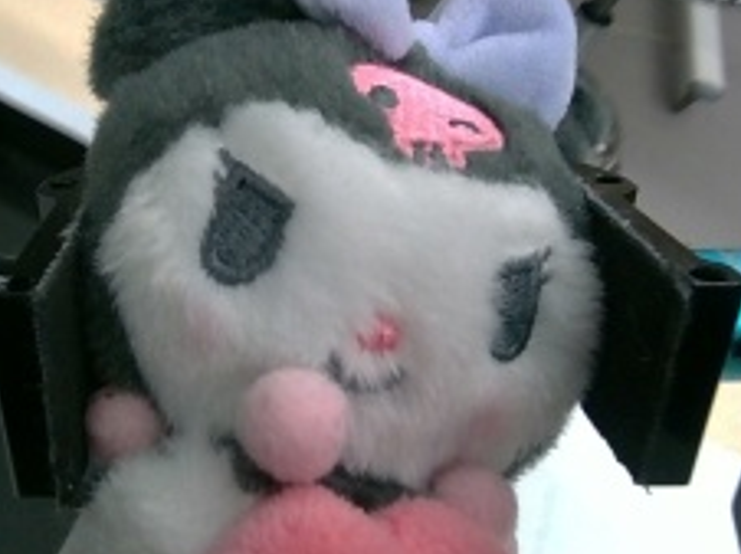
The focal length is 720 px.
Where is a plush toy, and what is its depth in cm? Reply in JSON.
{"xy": [326, 250], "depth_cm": 7.5}
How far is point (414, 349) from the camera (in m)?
0.076
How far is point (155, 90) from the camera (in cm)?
8.6
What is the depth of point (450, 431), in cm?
7.8
